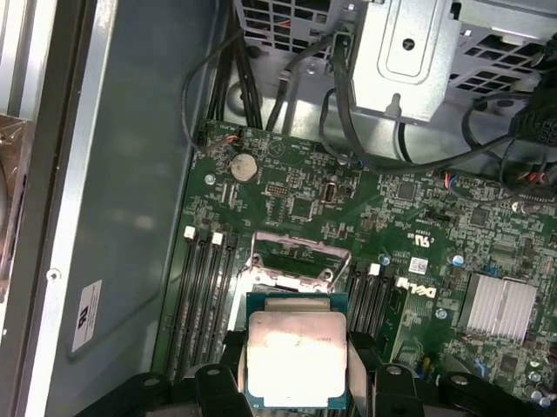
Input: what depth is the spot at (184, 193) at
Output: 26.4cm
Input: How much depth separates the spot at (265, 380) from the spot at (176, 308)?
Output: 12.3cm
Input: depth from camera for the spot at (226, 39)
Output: 24.1cm
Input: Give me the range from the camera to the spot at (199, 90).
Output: 24.9cm
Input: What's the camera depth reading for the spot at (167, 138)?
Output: 20.9cm
